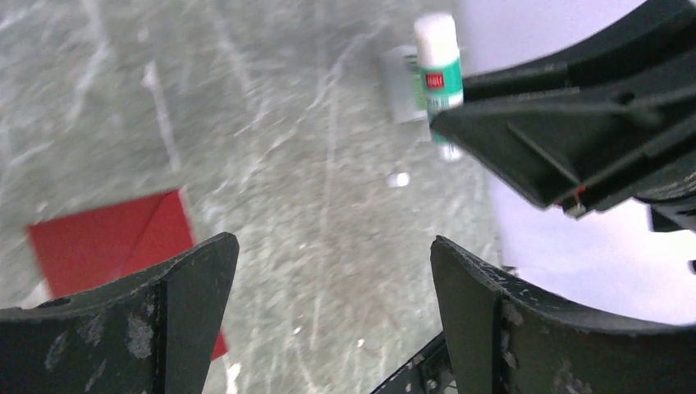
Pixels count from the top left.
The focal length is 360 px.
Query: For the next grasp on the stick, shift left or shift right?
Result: Right.
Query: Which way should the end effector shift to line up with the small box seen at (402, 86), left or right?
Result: Right.
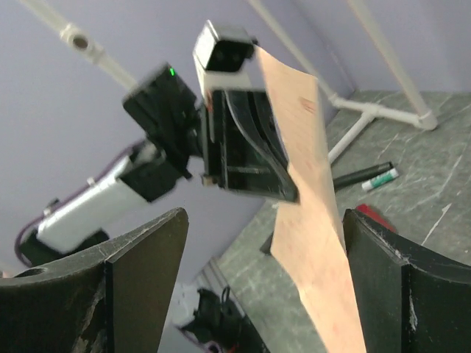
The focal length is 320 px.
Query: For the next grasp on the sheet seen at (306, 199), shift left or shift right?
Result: Right.
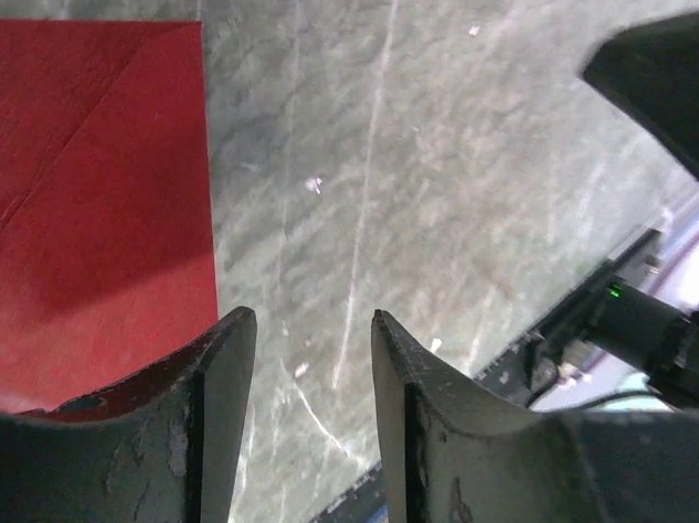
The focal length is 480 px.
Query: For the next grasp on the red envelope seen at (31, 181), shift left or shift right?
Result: Left.
